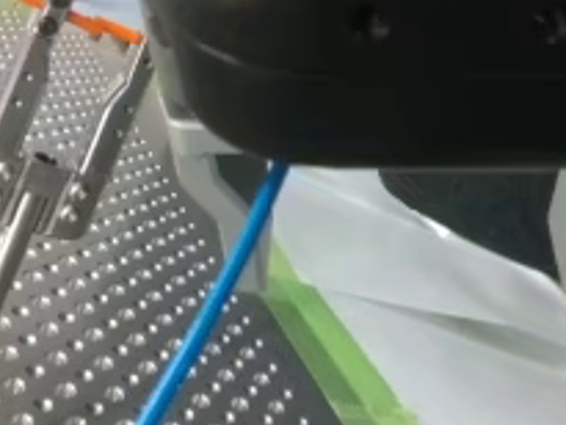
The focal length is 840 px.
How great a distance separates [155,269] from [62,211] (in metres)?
0.239

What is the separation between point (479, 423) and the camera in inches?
18.50

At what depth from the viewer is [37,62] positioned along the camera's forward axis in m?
0.204

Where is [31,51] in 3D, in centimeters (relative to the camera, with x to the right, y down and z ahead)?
(-5.8, -3.7, 20.2)

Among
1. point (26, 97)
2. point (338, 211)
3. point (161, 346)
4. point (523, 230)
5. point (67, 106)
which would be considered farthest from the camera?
point (523, 230)

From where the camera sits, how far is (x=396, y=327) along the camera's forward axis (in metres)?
0.537

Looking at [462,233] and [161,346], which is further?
[462,233]

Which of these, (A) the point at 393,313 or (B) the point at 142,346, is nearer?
(B) the point at 142,346

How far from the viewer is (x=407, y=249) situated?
72.2 cm

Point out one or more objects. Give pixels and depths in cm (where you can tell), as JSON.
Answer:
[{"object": "clip", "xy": [37, 180], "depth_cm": 22.1}, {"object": "blue cable", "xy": [186, 351]}]

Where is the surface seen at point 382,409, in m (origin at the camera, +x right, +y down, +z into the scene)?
(0.052, 0.103, 0.434)

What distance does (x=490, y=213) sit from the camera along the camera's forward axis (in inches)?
34.04

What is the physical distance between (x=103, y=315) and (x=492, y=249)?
56.0cm

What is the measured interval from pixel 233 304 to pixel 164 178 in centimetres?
15.2

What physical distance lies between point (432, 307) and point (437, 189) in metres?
0.315

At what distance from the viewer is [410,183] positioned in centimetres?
91.3

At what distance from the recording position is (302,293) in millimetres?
517

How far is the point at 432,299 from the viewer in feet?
2.032
